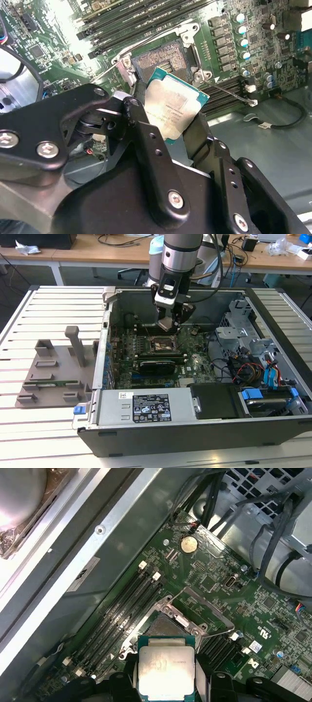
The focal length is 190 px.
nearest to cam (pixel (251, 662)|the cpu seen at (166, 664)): the cpu seen at (166, 664)
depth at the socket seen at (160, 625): 23.8cm
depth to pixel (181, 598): 24.0cm
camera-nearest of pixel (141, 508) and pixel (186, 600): pixel (141, 508)
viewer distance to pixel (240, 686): 10.4cm
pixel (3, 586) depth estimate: 26.8cm
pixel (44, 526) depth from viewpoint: 26.5cm
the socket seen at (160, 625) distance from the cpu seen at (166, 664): 9.9cm
